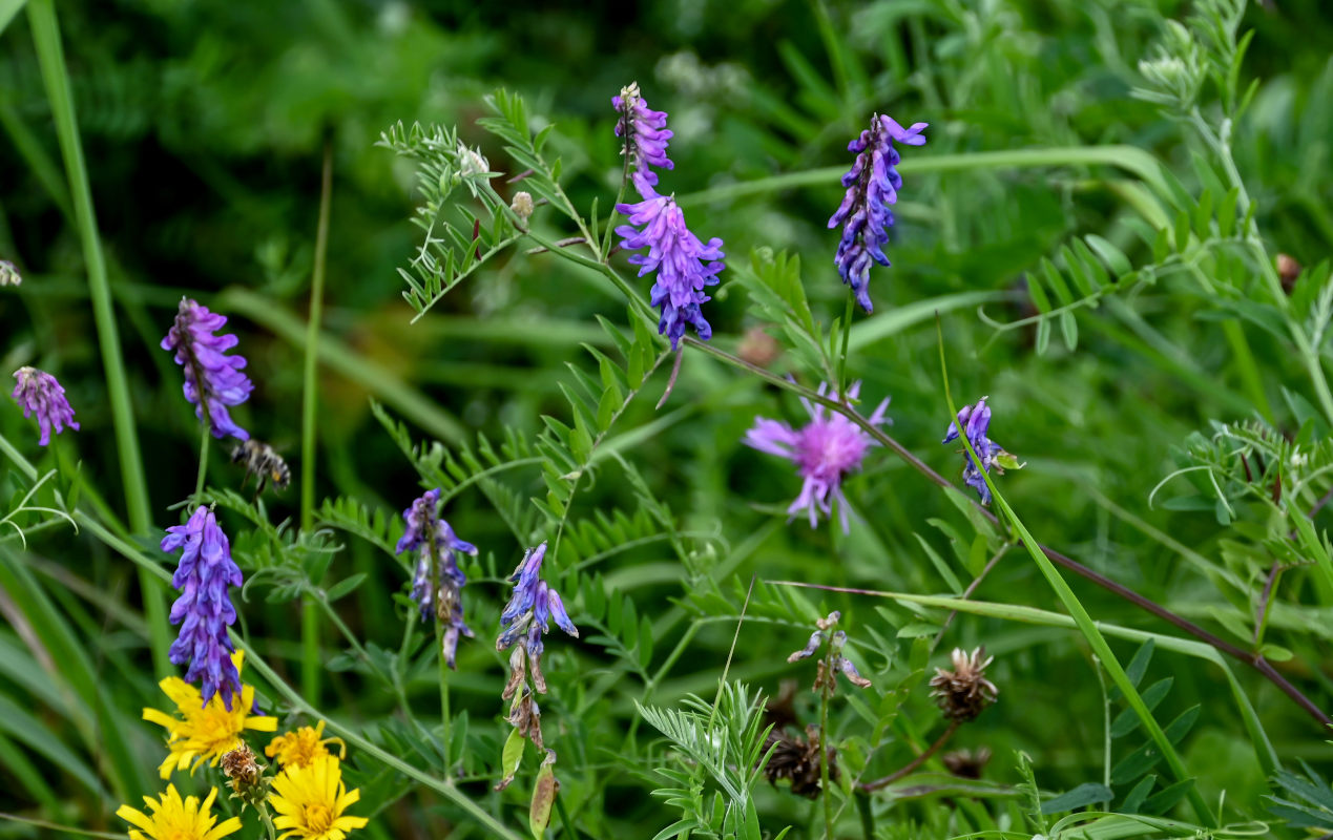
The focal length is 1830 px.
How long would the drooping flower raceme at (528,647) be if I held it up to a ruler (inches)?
1.8 inches or so.

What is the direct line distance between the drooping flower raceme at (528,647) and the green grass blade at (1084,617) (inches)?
4.5 inches

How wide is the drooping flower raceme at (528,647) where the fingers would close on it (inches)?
Looks like 0.6 inches.

